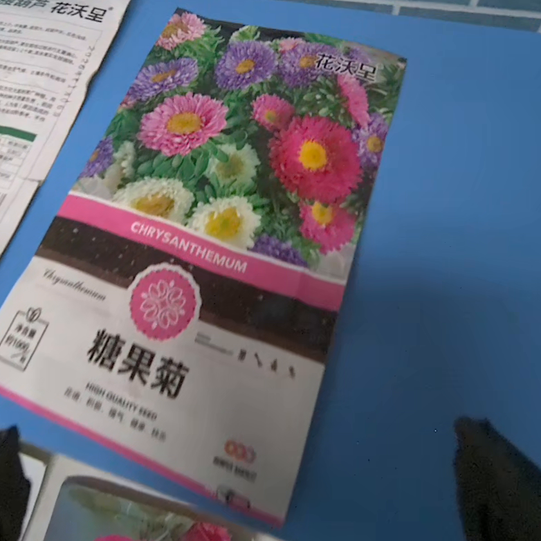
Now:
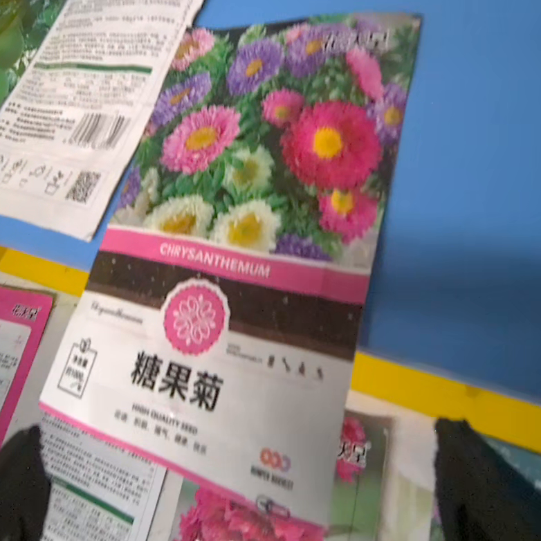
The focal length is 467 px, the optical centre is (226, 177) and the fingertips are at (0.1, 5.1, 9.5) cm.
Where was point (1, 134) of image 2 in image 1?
out of view
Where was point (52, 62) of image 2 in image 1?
out of view
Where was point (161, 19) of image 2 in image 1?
[49, 76]
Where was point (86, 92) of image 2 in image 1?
out of view
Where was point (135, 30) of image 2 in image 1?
[14, 83]
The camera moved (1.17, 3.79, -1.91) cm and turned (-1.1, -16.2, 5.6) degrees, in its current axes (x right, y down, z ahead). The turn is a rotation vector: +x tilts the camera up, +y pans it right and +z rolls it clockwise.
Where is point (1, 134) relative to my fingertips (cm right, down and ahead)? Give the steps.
Same point in image 1: out of view, so can't triangulate
Estimated depth ≈ 26.0 cm
Right of the camera ≈ -12.6 cm
Down from the camera ≈ -2.2 cm
From the fingertips = (right, down, depth) − fingertips = (-12.6, -2.2, 26.0) − (0.1, 5.1, 9.5) = (-12.7, -7.3, 16.5) cm
Is that point where the fingertips would close? no
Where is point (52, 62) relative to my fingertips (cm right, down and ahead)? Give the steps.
Same point in image 1: out of view, so can't triangulate
Estimated depth ≈ 27.4 cm
Right of the camera ≈ -10.2 cm
Down from the camera ≈ -6.3 cm
From the fingertips = (right, down, depth) − fingertips = (-10.2, -6.3, 27.4) − (0.1, 5.1, 9.5) = (-10.3, -11.4, 17.9) cm
Is that point where the fingertips would close? no
